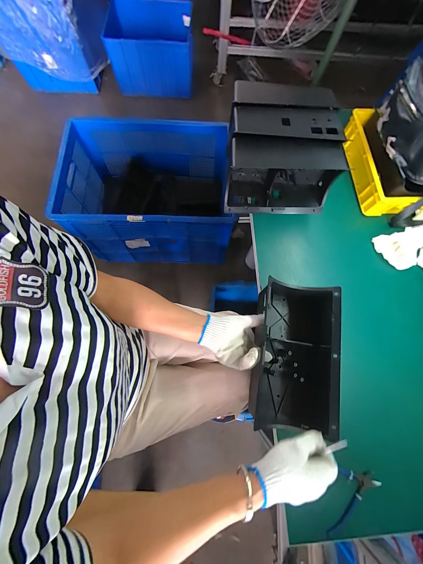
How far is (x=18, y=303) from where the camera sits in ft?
0.653

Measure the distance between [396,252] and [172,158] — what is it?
3.938 feet

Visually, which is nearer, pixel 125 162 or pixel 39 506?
pixel 39 506

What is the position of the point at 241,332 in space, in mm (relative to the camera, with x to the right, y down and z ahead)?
(62, 106, 447)

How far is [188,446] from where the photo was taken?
1140 mm

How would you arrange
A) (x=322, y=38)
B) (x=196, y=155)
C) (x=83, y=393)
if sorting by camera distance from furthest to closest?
1. (x=322, y=38)
2. (x=196, y=155)
3. (x=83, y=393)

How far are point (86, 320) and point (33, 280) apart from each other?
0.225 ft

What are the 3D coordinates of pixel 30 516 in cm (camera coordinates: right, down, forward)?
(-15.1, 19.5, 17.9)

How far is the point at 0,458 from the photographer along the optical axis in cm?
17.6

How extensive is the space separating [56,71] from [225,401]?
2.559 meters

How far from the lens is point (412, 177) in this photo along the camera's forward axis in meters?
0.566

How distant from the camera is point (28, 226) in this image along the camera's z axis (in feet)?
0.748

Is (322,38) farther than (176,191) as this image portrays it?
Yes

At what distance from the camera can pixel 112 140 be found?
113.6cm

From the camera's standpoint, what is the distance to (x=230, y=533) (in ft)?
3.432

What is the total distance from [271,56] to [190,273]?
191.6 centimetres

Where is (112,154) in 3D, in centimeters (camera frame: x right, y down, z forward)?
(-55.8, -71.6, 120.8)

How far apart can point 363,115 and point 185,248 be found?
882mm

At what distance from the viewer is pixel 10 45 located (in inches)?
59.73

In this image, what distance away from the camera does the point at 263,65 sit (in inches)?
71.82

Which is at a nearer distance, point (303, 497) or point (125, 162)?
point (303, 497)

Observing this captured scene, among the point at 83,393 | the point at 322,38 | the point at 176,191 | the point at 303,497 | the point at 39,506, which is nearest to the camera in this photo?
the point at 39,506

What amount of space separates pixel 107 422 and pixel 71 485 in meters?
0.058
